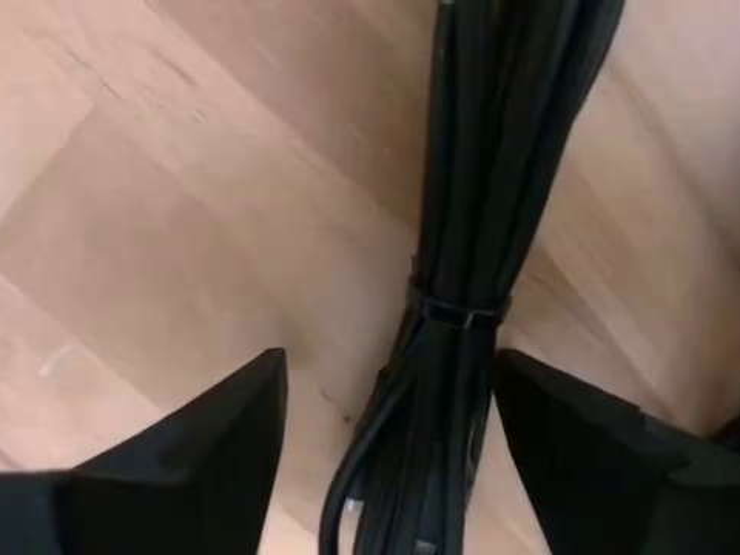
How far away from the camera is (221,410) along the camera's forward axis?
0.074 meters

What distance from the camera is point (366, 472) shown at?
10.7cm

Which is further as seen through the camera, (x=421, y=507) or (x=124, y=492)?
(x=421, y=507)

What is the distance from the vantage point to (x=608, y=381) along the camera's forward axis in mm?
107

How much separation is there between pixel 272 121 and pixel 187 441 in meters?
0.055

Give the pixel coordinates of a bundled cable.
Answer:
(481, 264)

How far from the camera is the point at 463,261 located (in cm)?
8.7

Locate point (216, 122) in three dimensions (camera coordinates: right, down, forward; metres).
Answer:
(-0.027, -0.027, 0.088)

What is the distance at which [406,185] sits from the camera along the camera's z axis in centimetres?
9.2

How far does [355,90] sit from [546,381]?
6.1cm

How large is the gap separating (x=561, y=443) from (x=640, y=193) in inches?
1.82

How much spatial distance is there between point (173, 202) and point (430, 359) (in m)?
0.056

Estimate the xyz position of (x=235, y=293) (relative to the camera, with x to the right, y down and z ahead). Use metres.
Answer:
(-0.027, 0.003, 0.100)

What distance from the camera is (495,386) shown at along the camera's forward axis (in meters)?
0.109

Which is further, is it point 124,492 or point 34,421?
point 34,421

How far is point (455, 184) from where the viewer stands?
8.3 cm

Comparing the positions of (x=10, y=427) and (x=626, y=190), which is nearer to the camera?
(x=626, y=190)

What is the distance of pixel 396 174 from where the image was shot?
3.61 inches
